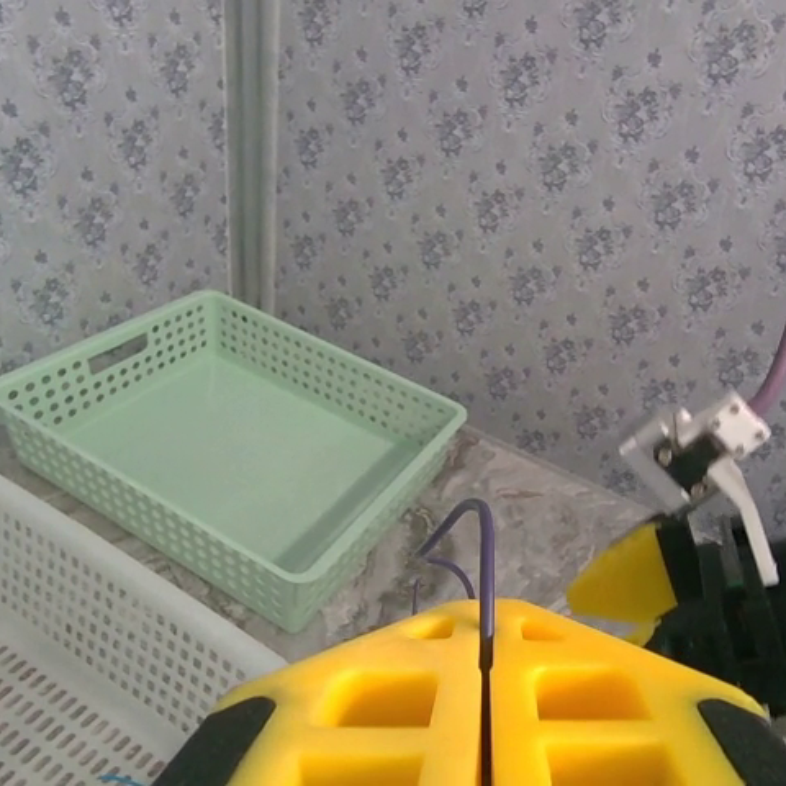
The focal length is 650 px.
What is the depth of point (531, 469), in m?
0.700
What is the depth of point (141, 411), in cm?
64.4
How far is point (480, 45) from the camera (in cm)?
60.0
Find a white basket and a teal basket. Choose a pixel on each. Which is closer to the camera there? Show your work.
White basket: pixel (84, 667), depth ≈ 42.8 cm
Teal basket: pixel (248, 446), depth ≈ 63.7 cm
Depths: 42.8 < 63.7
Answer: white basket
